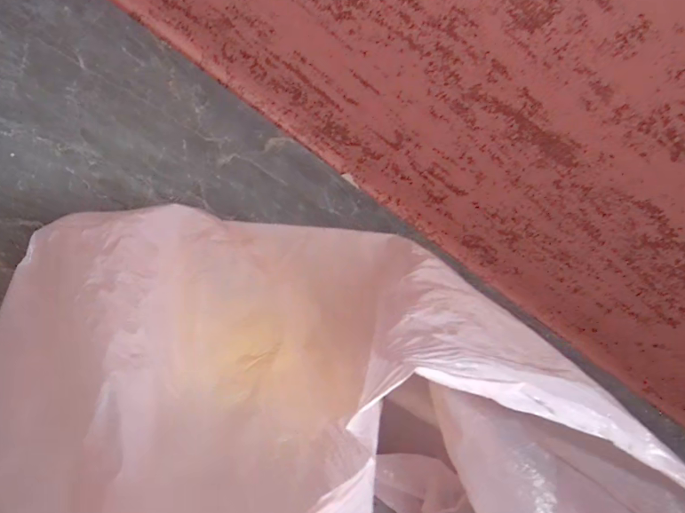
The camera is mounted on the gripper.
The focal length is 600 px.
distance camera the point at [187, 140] 50.4 cm
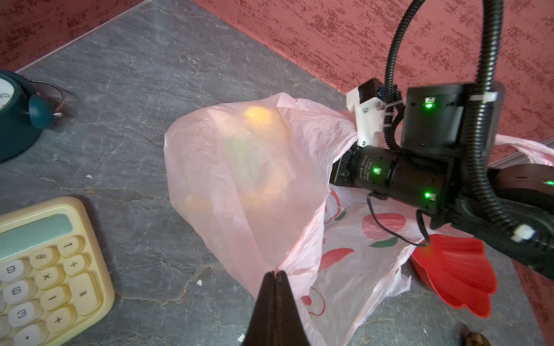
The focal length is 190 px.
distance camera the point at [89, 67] 31.5 cm
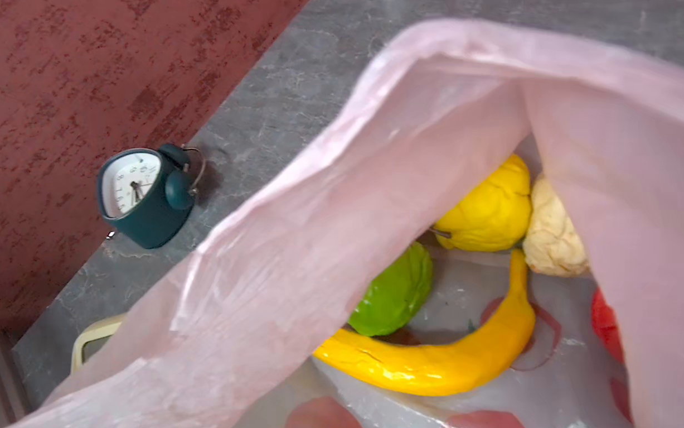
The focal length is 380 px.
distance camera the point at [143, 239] 37.9 cm
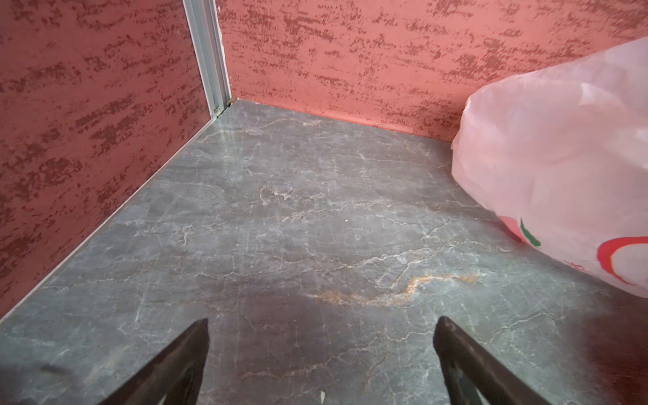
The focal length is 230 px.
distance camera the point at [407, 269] 22.7 cm
